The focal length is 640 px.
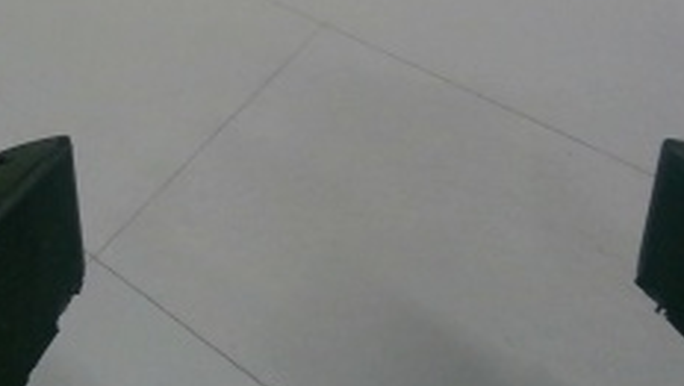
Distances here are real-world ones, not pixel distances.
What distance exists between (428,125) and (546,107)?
32mm

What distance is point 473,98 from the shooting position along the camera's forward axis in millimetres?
173

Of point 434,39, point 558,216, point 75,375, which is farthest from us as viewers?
point 434,39

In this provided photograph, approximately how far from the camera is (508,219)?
0.503 ft

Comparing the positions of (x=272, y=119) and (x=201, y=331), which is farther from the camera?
(x=272, y=119)

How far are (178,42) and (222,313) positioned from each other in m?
0.085

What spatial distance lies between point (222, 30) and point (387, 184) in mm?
71

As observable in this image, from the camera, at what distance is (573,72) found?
17.8cm

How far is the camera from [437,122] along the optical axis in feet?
0.552

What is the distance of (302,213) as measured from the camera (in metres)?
0.153

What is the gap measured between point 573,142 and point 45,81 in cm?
14.4

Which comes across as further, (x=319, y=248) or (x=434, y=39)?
(x=434, y=39)

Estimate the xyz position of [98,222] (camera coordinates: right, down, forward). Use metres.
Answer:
(-0.058, 0.007, 0.150)

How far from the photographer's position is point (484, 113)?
0.558ft

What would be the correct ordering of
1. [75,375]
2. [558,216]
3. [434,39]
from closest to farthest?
1. [75,375]
2. [558,216]
3. [434,39]

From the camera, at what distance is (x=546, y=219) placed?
0.504 feet

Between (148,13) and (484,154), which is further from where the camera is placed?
(148,13)

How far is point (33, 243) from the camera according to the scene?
7.6cm

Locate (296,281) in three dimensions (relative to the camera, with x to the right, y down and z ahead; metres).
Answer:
(-0.010, 0.019, 0.144)

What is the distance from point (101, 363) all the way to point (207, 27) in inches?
3.95

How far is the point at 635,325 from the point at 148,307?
0.338 feet

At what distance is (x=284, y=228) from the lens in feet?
0.494

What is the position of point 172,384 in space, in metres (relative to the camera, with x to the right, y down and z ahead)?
(-0.034, 0.038, 0.131)
